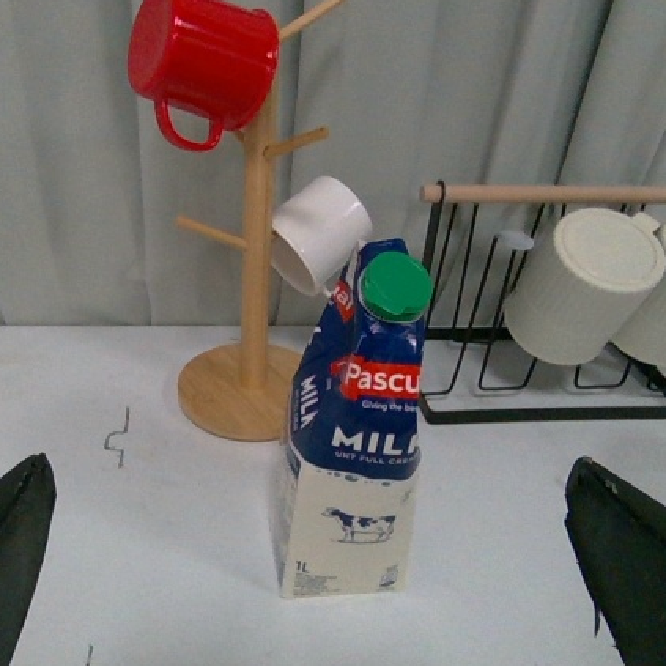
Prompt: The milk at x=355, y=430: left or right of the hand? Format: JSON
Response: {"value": "right"}

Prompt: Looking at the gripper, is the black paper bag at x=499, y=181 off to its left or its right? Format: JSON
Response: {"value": null}

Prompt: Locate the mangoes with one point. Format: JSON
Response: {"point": null}

